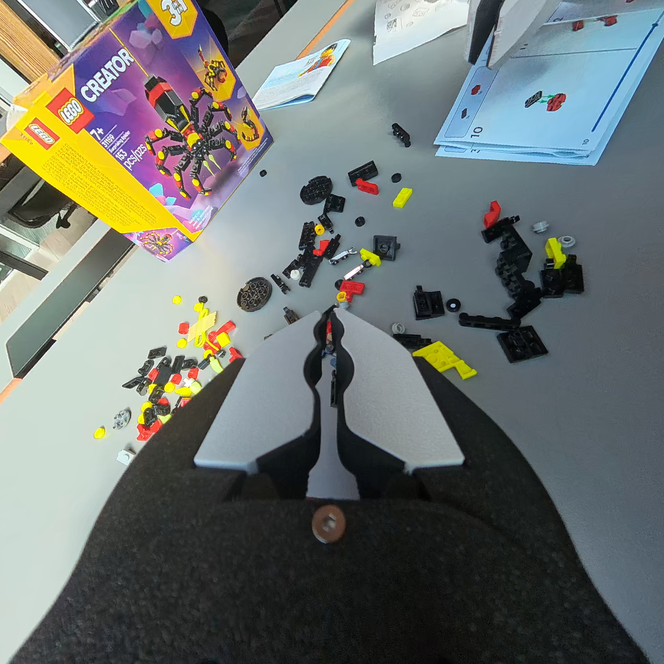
Calculate the distance from the smaller leaflet at column 302, row 75 to the desk at column 574, row 467. Tell me briefly.
About 0.489 m.

Depth estimate for the smaller leaflet at column 302, row 75, please. Answer in a sentence.
The camera is 0.368 m from the smaller leaflet at column 302, row 75.

The open instruction booklet at column 538, row 108 and the spot at pixel column 66, row 233: which of them is farther from the lens? Answer in a sentence.
The more distant is the spot at pixel column 66, row 233.

How far is the open instruction booklet at column 538, row 108 located from the set box at column 136, row 144? Tell me briefly.
Straight line: 0.313 m.

how far apart the spot at pixel column 88, row 100 and the spot at pixel column 568, row 347
Answer in a sentence.
I get 0.359 m.

